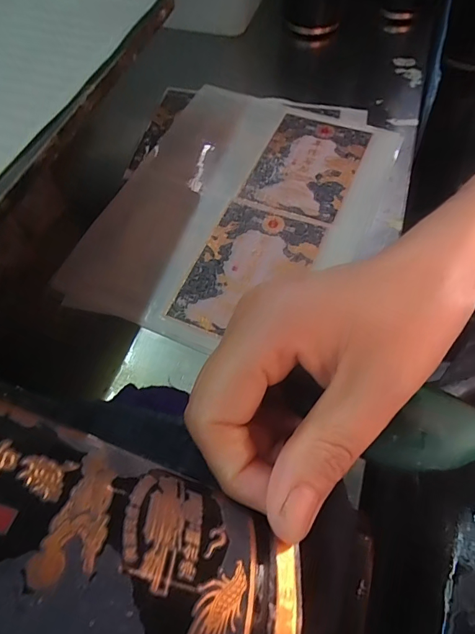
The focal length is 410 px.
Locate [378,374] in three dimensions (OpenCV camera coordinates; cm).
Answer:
(4.6, 1.9, 13.2)

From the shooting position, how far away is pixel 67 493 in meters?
0.10

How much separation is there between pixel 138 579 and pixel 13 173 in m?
0.23

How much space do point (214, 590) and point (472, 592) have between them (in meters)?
0.11

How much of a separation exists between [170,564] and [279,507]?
0.03m

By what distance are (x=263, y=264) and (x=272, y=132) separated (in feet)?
0.61

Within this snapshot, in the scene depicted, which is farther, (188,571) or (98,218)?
(98,218)

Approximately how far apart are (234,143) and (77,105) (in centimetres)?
20.6

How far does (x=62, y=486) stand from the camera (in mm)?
103

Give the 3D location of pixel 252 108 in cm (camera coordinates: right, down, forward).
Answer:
(1.7, -24.3, 47.4)

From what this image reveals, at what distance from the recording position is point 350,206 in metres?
0.39

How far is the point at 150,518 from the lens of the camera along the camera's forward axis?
4.25 inches

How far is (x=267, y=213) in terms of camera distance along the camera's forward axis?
1.289ft

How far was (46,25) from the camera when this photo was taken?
39.8cm

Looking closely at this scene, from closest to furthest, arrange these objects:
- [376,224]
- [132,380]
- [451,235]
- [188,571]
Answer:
[188,571]
[451,235]
[132,380]
[376,224]

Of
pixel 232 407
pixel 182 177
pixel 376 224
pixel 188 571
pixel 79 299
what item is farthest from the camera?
pixel 182 177

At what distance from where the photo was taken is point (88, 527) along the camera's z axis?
99mm

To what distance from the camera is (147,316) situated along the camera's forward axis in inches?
13.36

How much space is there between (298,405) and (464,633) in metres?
0.10

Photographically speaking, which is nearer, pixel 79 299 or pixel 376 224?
pixel 79 299

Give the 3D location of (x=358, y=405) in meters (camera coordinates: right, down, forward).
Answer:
(0.039, 0.028, 0.130)

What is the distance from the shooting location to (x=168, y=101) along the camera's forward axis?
483mm

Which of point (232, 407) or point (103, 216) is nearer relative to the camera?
point (232, 407)
